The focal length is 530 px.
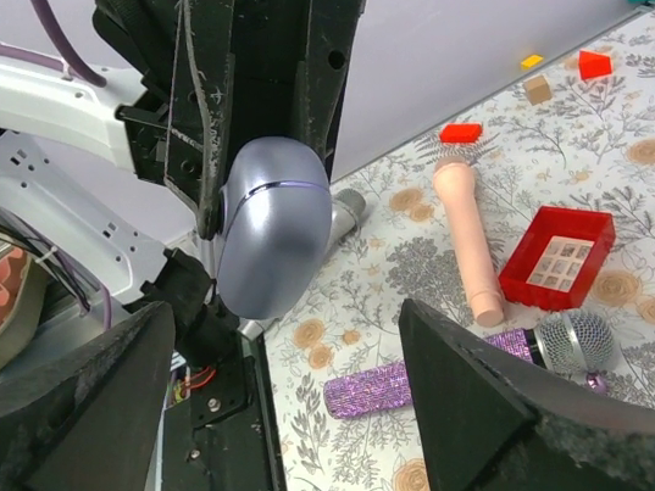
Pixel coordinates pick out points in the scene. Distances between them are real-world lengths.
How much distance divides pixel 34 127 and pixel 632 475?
433mm

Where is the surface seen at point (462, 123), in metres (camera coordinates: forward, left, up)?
(0.754, -0.187, 0.171)

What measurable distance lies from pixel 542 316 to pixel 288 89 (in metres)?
0.351

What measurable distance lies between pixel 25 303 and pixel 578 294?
33.32 inches

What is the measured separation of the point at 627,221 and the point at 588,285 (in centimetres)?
8.7

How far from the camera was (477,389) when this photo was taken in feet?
0.293

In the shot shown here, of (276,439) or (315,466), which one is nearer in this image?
(315,466)

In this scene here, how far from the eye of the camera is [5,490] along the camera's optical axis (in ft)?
0.193

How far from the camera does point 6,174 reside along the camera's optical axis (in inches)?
17.78

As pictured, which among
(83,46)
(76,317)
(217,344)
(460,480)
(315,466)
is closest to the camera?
(460,480)

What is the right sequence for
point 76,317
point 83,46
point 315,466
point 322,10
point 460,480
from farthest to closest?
point 76,317 → point 83,46 → point 315,466 → point 322,10 → point 460,480

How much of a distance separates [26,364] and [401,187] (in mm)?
663

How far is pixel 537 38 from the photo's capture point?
830mm

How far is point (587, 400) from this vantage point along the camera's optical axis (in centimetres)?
8.0

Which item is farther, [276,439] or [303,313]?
[303,313]

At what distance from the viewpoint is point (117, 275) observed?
1.684ft

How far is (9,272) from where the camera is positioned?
96.4 centimetres

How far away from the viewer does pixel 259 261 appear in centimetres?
14.5

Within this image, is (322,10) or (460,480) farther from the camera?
(322,10)

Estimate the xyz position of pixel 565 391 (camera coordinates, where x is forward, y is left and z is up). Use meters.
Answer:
(0.085, -0.037, -0.023)

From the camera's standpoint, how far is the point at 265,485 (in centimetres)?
48.2

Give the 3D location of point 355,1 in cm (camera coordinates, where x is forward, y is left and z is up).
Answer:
(21.3, -1.1, 9.8)

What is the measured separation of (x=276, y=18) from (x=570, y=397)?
19.4cm
